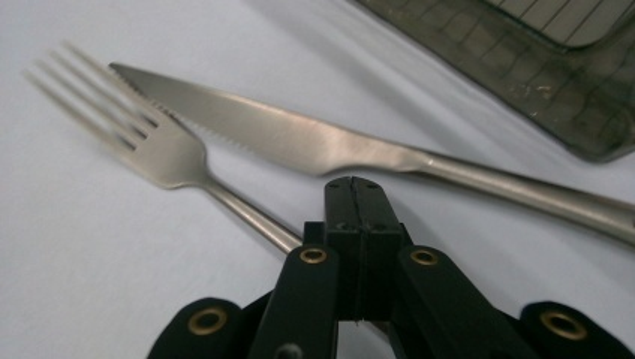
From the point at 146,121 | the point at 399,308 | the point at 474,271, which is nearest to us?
the point at 399,308

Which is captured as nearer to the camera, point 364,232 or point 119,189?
point 364,232

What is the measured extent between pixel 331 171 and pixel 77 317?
9.7cm

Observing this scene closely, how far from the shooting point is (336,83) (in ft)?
0.432

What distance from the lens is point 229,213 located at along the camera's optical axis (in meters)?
0.115

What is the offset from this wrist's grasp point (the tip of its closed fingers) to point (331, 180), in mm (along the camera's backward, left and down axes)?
(-7, 4, -6)

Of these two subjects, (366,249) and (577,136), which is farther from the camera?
(577,136)

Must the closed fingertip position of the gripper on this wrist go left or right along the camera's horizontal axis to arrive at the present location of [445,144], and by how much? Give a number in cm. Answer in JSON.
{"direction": "right", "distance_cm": 3.9}

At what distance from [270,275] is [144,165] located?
0.208 feet

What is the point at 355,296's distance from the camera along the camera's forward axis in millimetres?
76

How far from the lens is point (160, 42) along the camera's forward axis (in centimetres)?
14.2

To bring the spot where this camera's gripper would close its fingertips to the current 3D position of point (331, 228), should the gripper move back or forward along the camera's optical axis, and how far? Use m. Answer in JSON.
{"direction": "back", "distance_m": 0.037}

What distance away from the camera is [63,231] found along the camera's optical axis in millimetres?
115

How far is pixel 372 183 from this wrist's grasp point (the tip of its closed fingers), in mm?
12

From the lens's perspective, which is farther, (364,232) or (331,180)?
(331,180)

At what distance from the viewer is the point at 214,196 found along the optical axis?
0.117 m

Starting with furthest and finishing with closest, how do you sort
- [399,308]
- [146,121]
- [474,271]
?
[146,121]
[474,271]
[399,308]

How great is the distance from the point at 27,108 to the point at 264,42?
10.1 centimetres

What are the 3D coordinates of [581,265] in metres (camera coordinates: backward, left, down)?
(-0.102, -0.084, 0.027)

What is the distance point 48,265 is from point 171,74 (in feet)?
0.276

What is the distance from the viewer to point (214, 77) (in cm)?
13.5

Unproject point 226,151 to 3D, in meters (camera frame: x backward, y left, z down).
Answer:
(-0.123, 0.034, -0.010)

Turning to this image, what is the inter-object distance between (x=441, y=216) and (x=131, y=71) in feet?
0.451

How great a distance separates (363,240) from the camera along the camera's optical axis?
0.244 feet

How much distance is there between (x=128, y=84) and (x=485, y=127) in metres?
0.145

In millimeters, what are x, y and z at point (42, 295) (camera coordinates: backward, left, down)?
(-107, 91, 38)

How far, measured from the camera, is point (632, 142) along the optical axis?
10.3 centimetres
